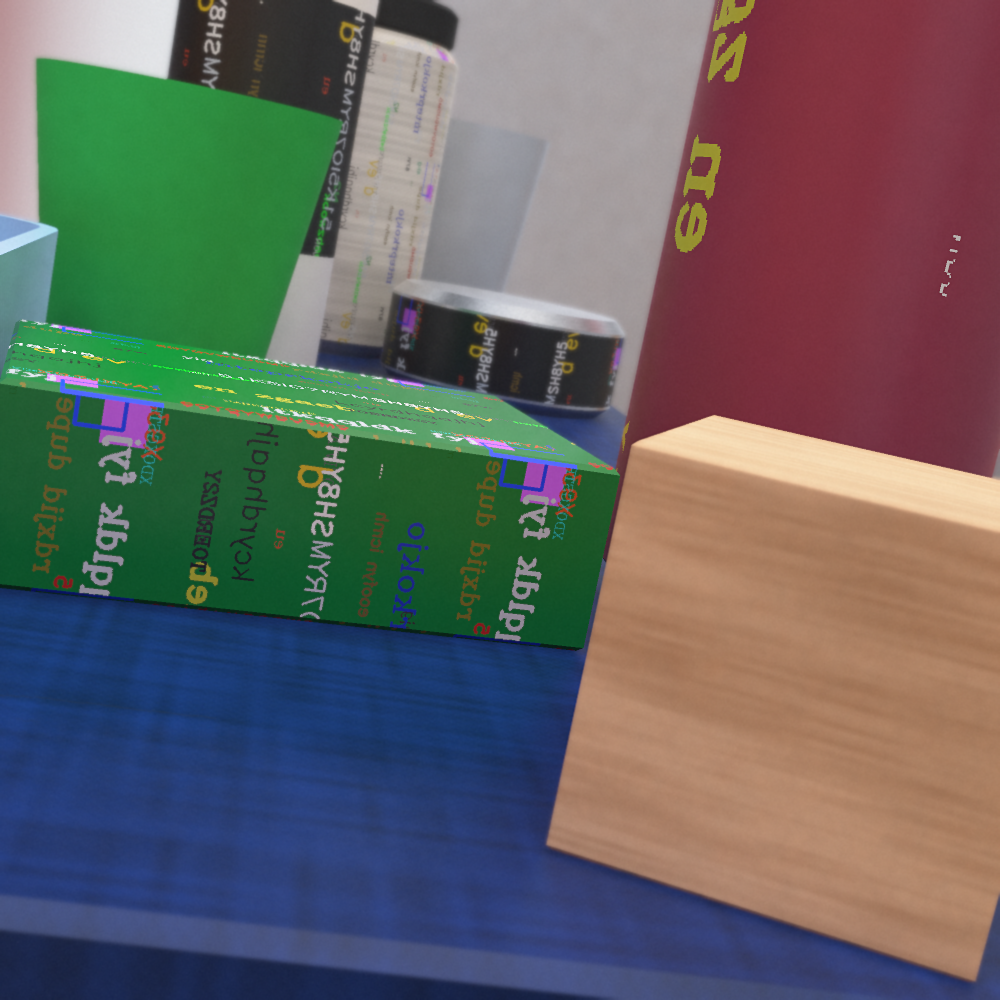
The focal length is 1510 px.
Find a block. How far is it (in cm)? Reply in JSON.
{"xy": [798, 690], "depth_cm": 14.5}
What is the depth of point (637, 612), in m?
0.149
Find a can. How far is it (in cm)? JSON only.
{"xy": [503, 348], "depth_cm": 50.3}
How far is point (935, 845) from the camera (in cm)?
14.2
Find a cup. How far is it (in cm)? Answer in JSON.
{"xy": [173, 204], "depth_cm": 36.5}
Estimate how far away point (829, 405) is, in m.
0.241
